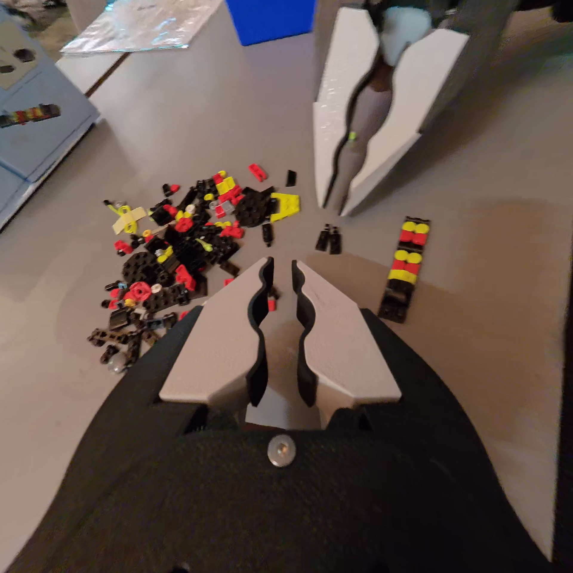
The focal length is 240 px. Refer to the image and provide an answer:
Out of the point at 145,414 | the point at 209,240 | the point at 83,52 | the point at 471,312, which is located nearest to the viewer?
the point at 145,414

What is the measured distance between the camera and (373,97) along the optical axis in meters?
0.24

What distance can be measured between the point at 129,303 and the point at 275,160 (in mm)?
186

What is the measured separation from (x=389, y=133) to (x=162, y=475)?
0.18 m

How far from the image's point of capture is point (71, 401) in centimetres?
18.1

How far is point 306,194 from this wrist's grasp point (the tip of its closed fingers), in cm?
9.2

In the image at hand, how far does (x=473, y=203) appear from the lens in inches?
7.00

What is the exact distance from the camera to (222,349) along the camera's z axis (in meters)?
0.08

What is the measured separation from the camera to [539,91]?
0.667 feet

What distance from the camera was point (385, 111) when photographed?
0.758 ft

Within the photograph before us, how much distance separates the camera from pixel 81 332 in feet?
0.67

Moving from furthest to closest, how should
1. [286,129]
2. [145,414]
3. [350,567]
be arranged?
[286,129], [145,414], [350,567]

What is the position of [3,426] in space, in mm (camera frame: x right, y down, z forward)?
(-216, 107, 184)

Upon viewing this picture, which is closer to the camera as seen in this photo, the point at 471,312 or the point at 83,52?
the point at 471,312

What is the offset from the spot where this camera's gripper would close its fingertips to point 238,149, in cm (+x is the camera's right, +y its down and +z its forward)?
(-5.1, -13.1, 10.1)

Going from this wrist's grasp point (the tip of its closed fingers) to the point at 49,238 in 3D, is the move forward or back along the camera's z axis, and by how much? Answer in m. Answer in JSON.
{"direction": "forward", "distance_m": 0.106}

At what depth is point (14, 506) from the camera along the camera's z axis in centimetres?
16.0

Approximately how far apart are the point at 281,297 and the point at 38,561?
15.0cm

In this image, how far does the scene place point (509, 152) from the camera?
188mm

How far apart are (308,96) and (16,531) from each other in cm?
42.9

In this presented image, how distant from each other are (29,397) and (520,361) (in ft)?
1.12

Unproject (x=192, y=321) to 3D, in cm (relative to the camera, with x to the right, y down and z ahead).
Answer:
(-3.5, 1.3, 8.9)

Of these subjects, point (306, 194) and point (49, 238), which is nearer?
point (306, 194)

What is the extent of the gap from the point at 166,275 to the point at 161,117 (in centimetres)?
24.1

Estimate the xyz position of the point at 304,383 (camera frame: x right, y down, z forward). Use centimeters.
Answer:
(0.6, 3.1, 7.7)

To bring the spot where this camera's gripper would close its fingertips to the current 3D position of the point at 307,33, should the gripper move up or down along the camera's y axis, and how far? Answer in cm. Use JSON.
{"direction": "up", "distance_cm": 31.5}

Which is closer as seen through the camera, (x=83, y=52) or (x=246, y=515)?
(x=246, y=515)
